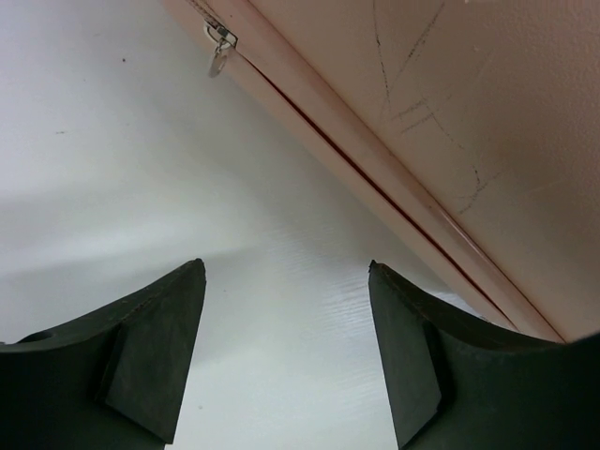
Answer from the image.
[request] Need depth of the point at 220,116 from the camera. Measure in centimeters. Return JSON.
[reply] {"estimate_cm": 24.6}
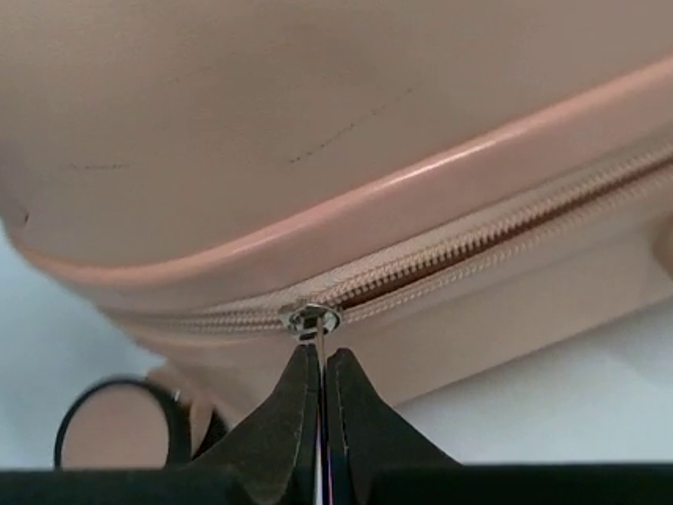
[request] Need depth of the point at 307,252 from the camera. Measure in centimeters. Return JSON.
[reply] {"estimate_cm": 14.4}
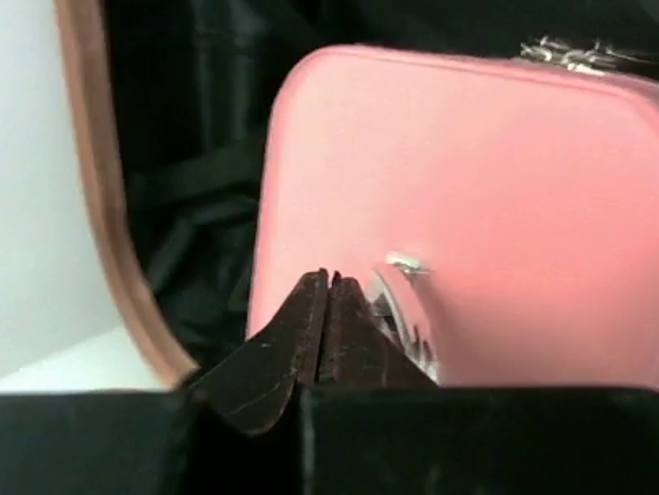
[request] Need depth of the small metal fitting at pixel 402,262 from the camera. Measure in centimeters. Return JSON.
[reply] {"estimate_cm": 16.5}
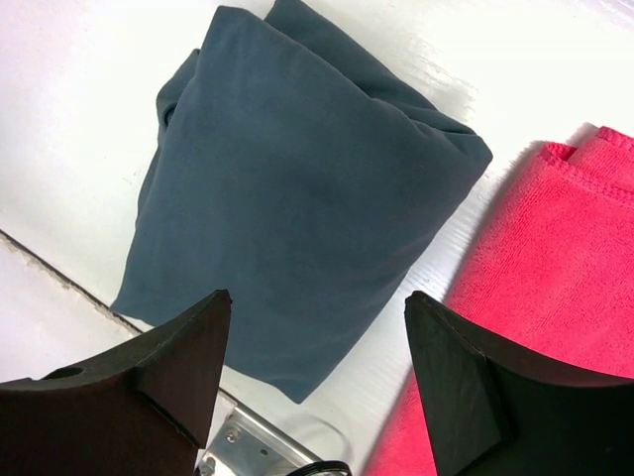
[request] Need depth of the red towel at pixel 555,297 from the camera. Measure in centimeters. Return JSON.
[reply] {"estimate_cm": 21.2}
